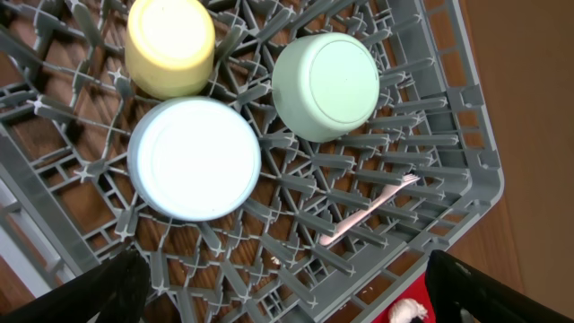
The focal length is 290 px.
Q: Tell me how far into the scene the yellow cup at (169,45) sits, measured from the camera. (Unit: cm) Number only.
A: 21.4
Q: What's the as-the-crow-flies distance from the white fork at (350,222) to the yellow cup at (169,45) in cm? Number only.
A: 28.4
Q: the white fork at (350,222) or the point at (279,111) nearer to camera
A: point at (279,111)
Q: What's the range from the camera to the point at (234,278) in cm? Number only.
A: 29.8
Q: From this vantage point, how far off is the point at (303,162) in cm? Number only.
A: 36.7
